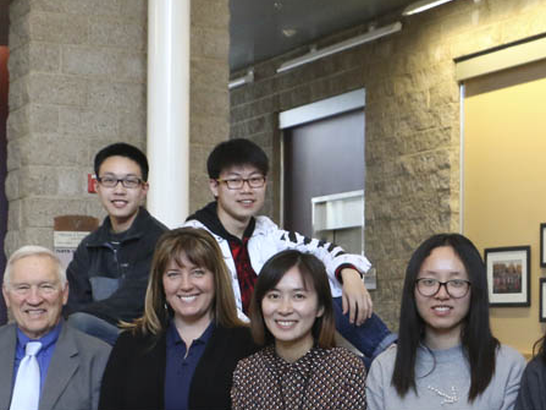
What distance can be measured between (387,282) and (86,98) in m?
3.16

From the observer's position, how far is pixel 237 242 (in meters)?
3.38

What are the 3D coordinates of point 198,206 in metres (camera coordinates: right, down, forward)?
(-0.37, 0.01, 5.65)

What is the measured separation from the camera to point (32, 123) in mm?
5415

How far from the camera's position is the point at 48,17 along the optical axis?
5.49 meters

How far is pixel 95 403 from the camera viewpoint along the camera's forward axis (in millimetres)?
3132

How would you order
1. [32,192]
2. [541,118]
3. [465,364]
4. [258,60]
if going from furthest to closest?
[258,60], [541,118], [32,192], [465,364]

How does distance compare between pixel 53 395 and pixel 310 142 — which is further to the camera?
pixel 310 142

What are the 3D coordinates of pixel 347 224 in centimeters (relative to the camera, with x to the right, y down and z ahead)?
(57, 15, 878)

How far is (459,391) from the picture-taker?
2.86 meters

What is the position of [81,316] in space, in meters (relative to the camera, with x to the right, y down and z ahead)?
(-0.56, 0.32, 3.33)

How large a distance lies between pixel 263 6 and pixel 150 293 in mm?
4858

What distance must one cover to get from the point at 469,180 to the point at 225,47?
7.60 feet

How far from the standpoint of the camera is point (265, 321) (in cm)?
300

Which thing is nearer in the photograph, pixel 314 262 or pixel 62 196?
pixel 314 262

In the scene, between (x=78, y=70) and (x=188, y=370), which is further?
(x=78, y=70)

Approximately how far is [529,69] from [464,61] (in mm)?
581

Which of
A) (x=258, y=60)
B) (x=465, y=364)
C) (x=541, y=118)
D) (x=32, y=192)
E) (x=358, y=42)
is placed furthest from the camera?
(x=258, y=60)

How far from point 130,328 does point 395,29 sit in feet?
16.9

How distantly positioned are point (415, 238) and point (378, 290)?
0.54 m

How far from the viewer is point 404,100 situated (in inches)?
315

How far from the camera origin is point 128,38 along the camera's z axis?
18.4 feet

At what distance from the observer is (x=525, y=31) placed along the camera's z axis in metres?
6.98
